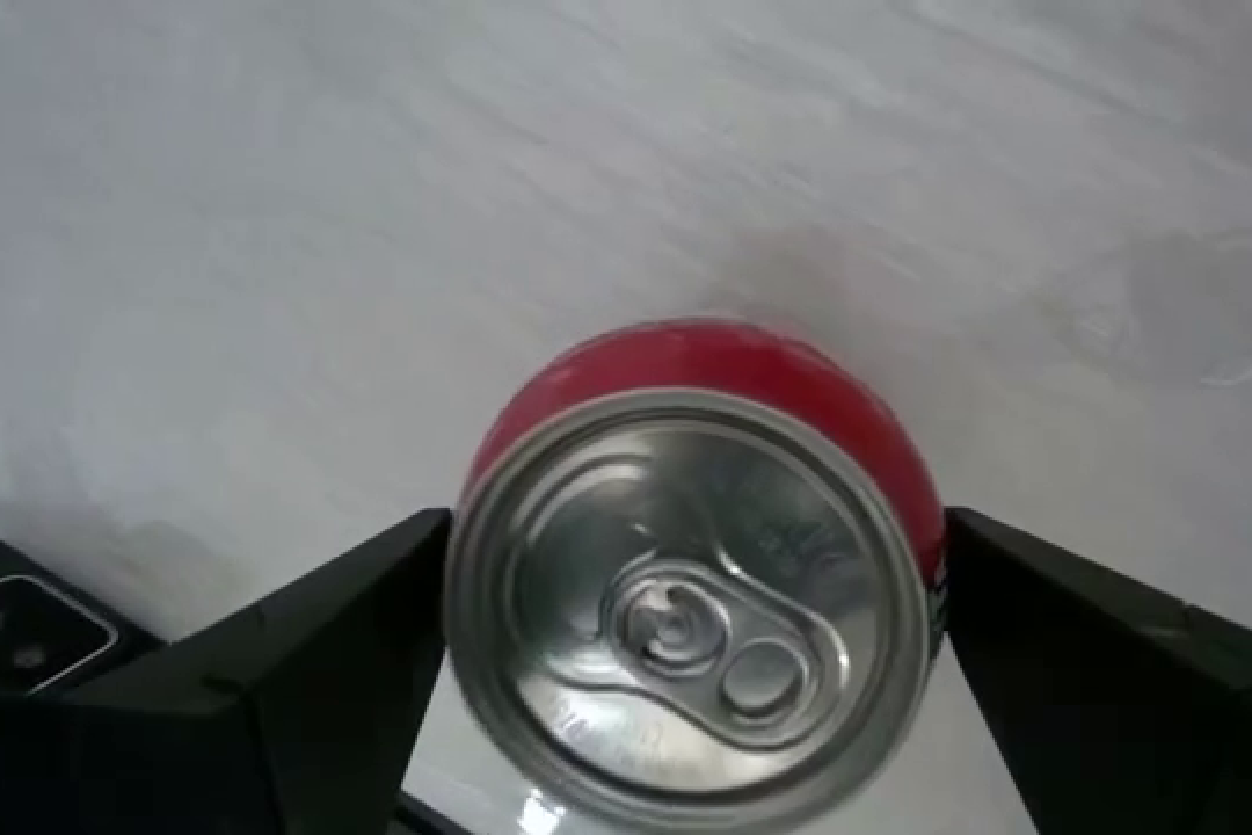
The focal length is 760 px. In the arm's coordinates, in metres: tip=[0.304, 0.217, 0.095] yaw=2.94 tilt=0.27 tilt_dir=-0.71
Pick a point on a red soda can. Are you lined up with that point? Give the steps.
Red soda can: pixel (692, 615)
Going straight down, the gripper lands at: (699, 543)
Offset right in the picture ≈ 0.002 m
Offset up in the picture ≈ -0.001 m
Picture right, in the arm's axes = (cos(yaw), sin(yaw)) = (cos(2.94), sin(2.94)) = (-0.980, 0.200)
Picture up, in the arm's axes = (-sin(yaw), cos(yaw)) = (-0.200, -0.980)
Move = offset right × picture right + offset up × picture up = 0.002 × (-0.980, 0.200) + (-0.001) × (-0.200, -0.980) = (-0.002, 0.001) m
Goal = tip + move = (0.304, 0.217) + (-0.002, 0.001) = (0.302, 0.218) m
Length of the move = √((-0.002)² + 0.001²) = 0.002 m
Lined up (within 0.02 m)? 0.002 < 0.02, so yes
